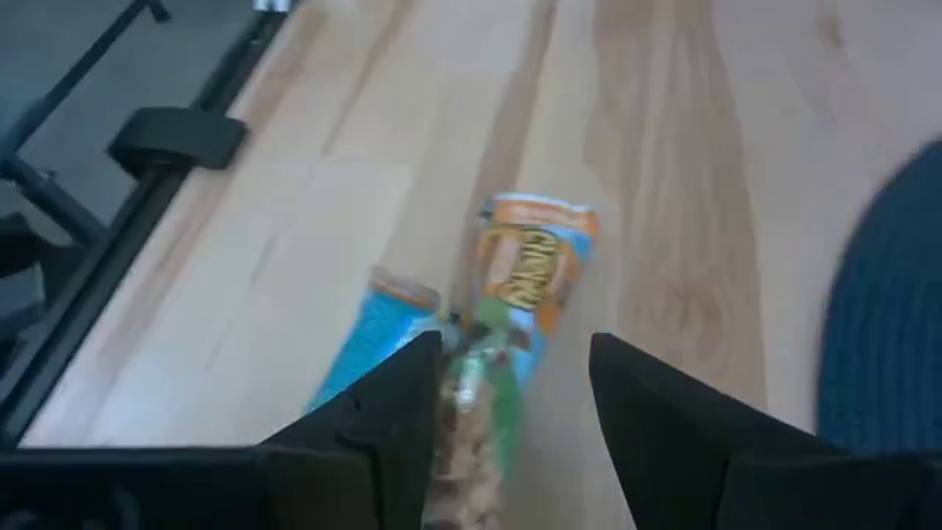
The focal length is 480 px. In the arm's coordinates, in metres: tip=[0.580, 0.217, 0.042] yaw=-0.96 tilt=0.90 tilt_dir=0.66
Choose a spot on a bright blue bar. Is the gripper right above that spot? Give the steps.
Bright blue bar: at (368, 345)
Spot straight below the gripper: (518, 385)
Offset right in the picture ≈ -0.044 m
Offset up in the picture ≈ 0.015 m
Picture right, in the arm's axes = (cos(yaw), sin(yaw)) = (cos(-0.96), sin(-0.96)) = (0.574, -0.819)
Picture up, in the arm's axes = (-sin(yaw), cos(yaw)) = (0.819, 0.574)
Move = offset right × picture right + offset up × picture up = -0.044 × (0.574, -0.819) + 0.015 × (0.819, 0.574) = (-0.013, 0.045) m
New position = tip + move = (0.580, 0.217) + (-0.013, 0.045) = (0.567, 0.262) m
Distance to move = √((-0.013)² + 0.045²) = 0.047 m
Lined up (within 0.02 m)? 0.047 ≥ 0.02, so no
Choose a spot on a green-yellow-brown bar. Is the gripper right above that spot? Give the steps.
Green-yellow-brown bar: at (518, 302)
Spot straight below the gripper: (518, 385)
Offset right in the picture ≈ 0.002 m
Offset up in the picture ≈ 0.023 m
Picture right, in the arm's axes = (cos(yaw), sin(yaw)) = (cos(-0.96), sin(-0.96)) = (0.574, -0.819)
Picture up, in the arm's axes = (-sin(yaw), cos(yaw)) = (0.819, 0.574)
Move = offset right × picture right + offset up × picture up = 0.002 × (0.574, -0.819) + 0.023 × (0.819, 0.574) = (0.020, 0.012) m
New position = tip + move = (0.580, 0.217) + (0.020, 0.012) = (0.600, 0.229) m
Distance to move = √(0.020² + 0.012²) = 0.023 m
Lined up (within 0.02 m)? 0.023 ≥ 0.02, so no
